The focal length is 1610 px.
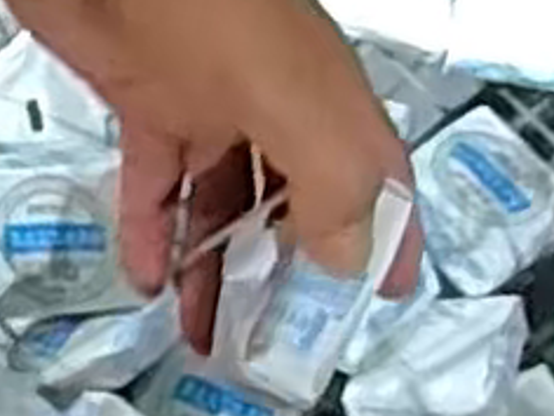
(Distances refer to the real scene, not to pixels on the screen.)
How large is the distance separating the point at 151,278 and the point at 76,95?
0.19 m

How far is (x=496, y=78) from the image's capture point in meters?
0.70

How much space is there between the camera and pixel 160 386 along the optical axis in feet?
2.12

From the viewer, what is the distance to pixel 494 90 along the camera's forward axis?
712 mm

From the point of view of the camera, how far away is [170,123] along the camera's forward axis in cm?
46.9

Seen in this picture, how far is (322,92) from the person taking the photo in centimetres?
41.4

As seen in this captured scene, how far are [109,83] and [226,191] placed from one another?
4.9 centimetres

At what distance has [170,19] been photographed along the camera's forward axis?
40.3cm

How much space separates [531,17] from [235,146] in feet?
0.88

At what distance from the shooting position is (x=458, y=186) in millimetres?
661

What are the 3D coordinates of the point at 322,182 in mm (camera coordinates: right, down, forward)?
(11, -6, 403)

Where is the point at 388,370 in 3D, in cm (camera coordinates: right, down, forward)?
(4.4, 6.4, 63.4)

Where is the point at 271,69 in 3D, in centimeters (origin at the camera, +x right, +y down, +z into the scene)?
(-0.1, -3.5, 40.7)

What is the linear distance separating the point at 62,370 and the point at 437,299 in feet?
0.51

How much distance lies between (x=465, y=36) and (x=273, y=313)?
1.053 feet

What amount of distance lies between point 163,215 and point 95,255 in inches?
5.83

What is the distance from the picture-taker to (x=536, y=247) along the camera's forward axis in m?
0.66

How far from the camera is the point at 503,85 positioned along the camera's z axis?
27.64 inches
